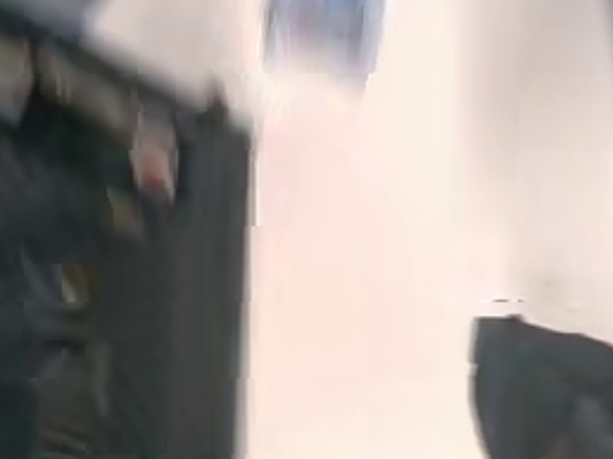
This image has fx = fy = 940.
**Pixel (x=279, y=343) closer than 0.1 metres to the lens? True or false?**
False.

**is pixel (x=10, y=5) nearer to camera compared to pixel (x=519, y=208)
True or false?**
False.

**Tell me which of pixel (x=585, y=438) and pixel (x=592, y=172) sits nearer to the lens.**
Pixel (x=585, y=438).

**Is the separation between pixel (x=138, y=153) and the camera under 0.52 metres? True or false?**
True.

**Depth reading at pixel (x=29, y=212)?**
0.274 metres.

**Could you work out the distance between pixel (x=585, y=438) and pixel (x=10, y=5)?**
0.278 metres.

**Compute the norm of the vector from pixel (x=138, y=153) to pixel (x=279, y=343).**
0.087 metres.

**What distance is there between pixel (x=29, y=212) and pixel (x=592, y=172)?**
0.162 metres.

